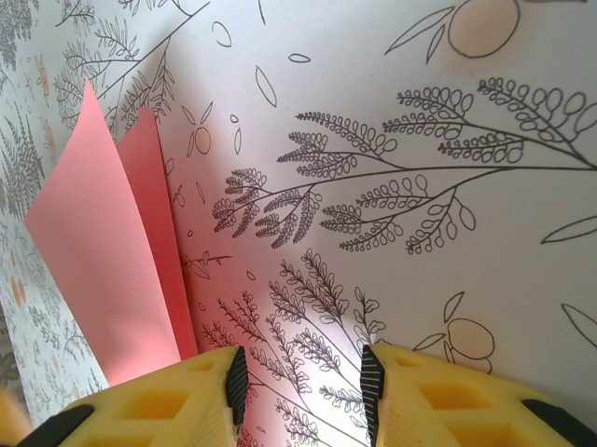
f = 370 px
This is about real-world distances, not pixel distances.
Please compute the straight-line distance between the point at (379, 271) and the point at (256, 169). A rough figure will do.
Around 5 cm
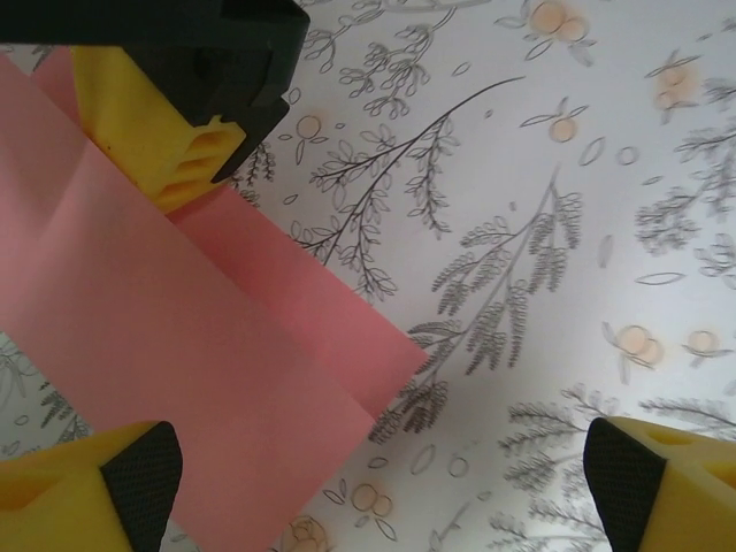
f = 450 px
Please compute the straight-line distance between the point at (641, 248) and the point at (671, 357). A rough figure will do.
Around 4 cm
